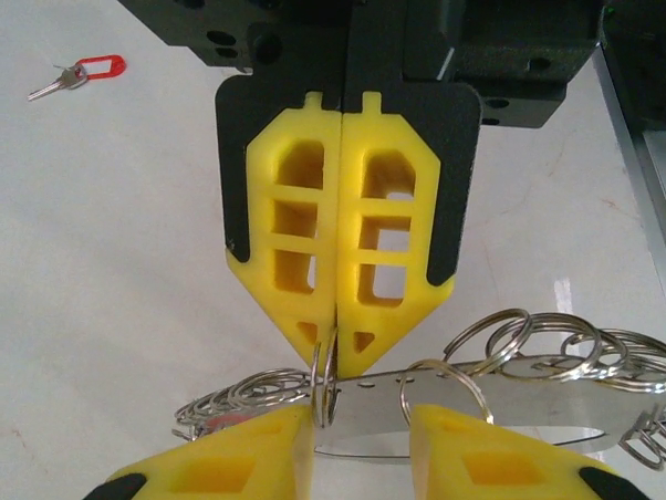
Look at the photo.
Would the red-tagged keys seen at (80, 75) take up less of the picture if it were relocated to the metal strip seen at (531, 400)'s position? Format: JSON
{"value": "no"}
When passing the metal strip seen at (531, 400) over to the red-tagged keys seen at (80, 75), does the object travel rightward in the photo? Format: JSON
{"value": "no"}
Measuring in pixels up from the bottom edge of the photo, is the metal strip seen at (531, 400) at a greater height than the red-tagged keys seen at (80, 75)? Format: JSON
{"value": "no"}
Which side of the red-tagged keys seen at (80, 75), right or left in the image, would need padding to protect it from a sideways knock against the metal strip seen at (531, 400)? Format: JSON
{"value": "right"}
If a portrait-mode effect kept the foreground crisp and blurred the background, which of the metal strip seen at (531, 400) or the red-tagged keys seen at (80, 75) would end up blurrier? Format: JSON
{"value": "the red-tagged keys"}
